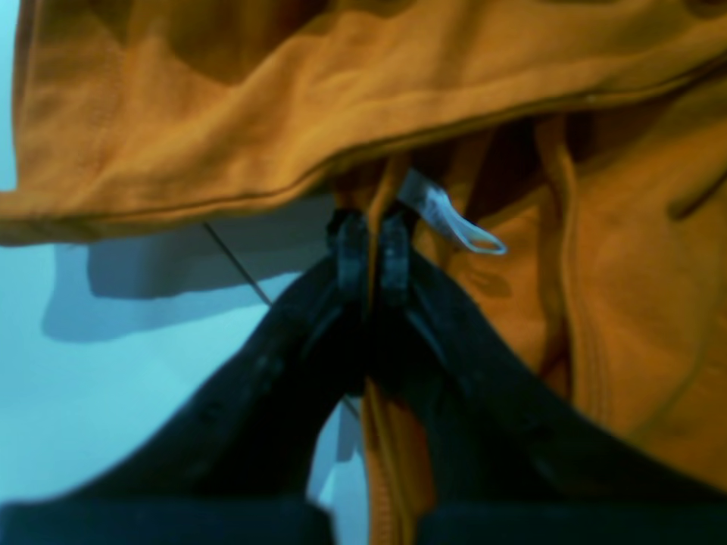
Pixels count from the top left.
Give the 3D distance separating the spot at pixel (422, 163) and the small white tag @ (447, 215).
0.017 m
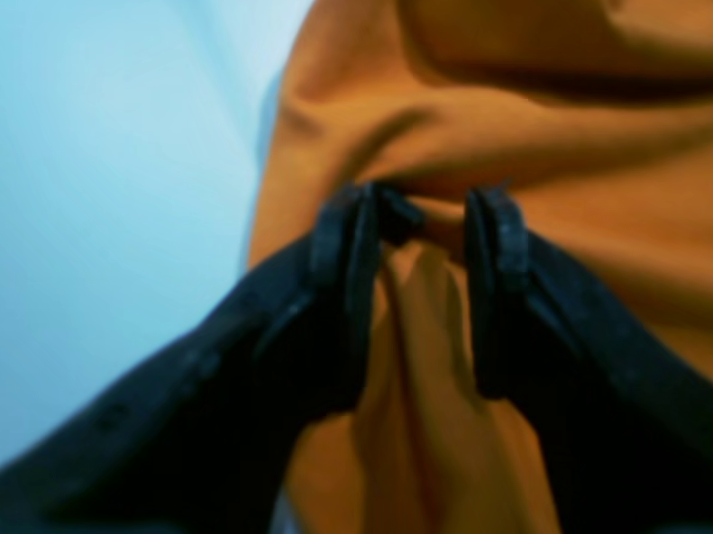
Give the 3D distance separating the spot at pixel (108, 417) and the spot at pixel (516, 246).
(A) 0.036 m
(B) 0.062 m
B
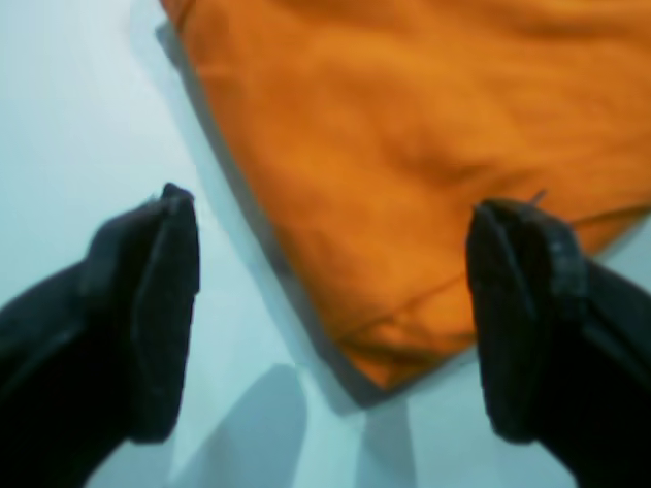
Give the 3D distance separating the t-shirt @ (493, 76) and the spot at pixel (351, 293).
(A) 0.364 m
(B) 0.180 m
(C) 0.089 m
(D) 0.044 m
C
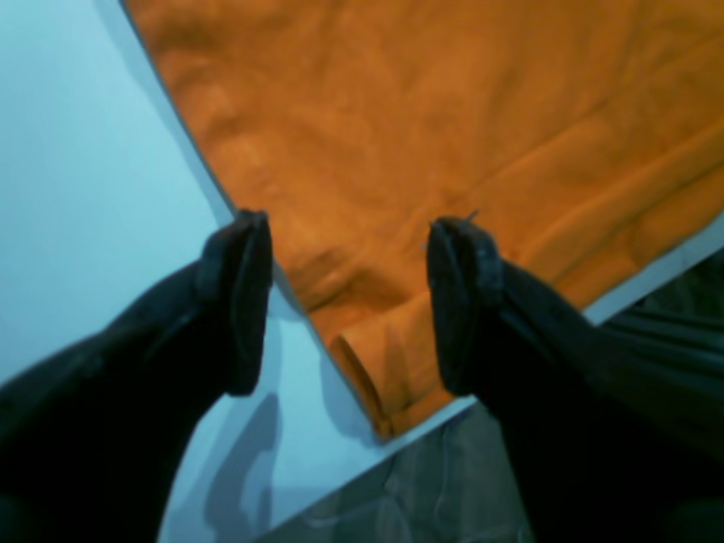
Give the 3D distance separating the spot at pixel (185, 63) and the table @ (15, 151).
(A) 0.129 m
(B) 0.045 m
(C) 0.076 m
C
